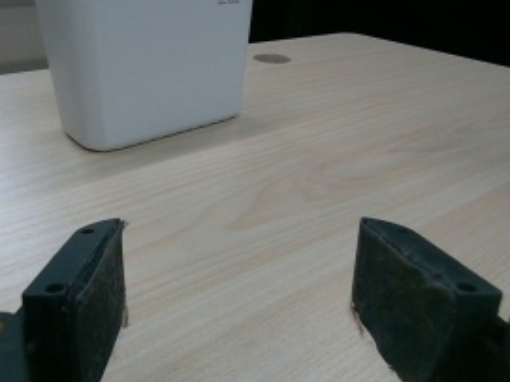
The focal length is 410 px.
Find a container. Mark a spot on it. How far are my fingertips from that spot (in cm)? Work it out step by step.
Where the fingertips would meet: at (241, 243), depth: about 11.4 cm
Container: at (147, 46), depth: about 25.8 cm
Ahead = object depth - fingertip depth = 25.8 - 11.4 = 14.4 cm
Right of the fingertips: about -4.7 cm
Down from the fingertips: about -11.5 cm
Total distance = sqrt(ahead^2 + right^2 + down^2) = sqrt(14.4^2 + (-4.7)^2 + (-11.5)^2) = 19.0 cm
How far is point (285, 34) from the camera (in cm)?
146.7
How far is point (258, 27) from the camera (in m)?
1.470
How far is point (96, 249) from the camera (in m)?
0.086
